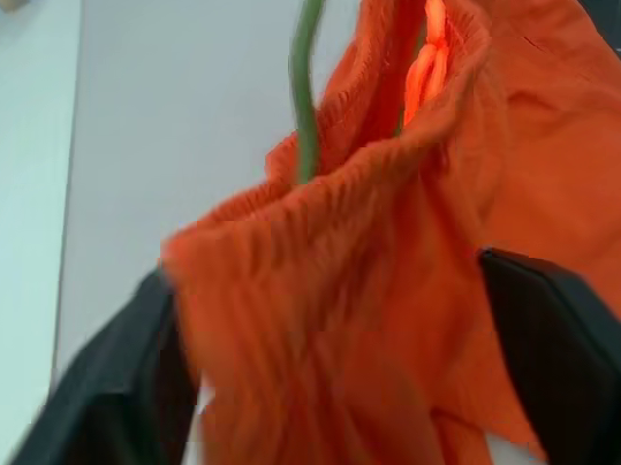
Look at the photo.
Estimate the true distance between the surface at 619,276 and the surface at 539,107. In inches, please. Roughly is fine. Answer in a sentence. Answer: From the surface at 619,276 to the surface at 539,107 it is 4 inches.
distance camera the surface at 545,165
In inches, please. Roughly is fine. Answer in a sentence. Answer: The surface at 545,165 lies at roughly 10 inches from the camera.
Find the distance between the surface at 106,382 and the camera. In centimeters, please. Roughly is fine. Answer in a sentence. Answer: Seen from the camera, the surface at 106,382 lies at a depth of 6 centimeters.
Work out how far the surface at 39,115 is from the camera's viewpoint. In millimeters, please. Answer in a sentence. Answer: The surface at 39,115 sits 462 millimeters from the camera.
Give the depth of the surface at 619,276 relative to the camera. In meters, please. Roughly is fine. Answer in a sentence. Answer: The range from the camera to the surface at 619,276 is 0.21 meters.
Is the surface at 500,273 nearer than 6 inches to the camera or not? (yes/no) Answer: yes
